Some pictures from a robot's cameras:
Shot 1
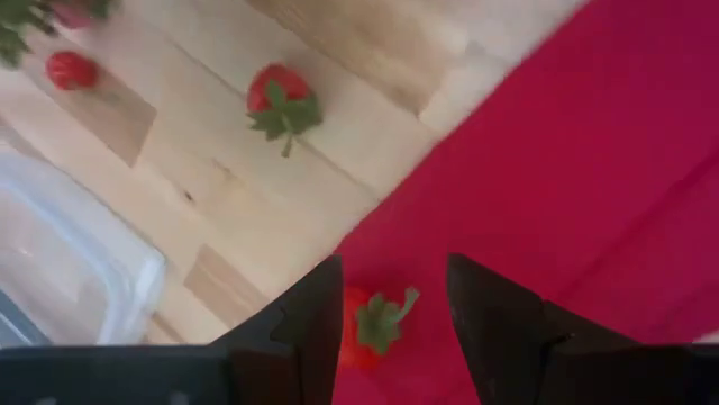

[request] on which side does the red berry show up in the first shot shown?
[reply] Left
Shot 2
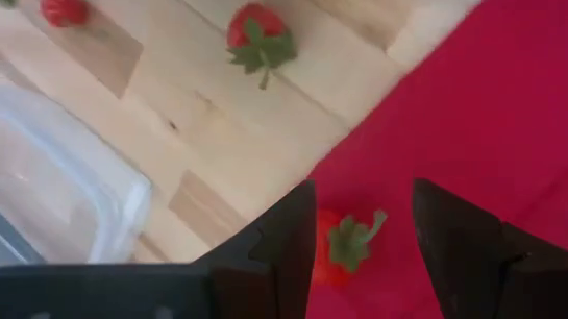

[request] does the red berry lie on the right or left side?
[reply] Left
